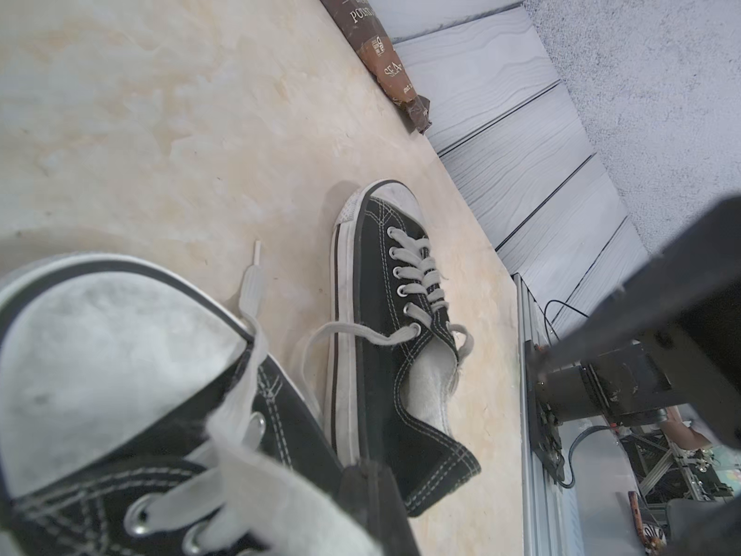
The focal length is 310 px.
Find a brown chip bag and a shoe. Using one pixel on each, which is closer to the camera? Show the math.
Brown chip bag: pixel (369, 45), depth ≈ 44.6 cm
Shoe: pixel (394, 354), depth ≈ 20.1 cm
Depths: 20.1 < 44.6
Closer: shoe
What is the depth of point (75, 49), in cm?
15.0
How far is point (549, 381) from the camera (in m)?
0.418
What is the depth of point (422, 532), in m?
0.195
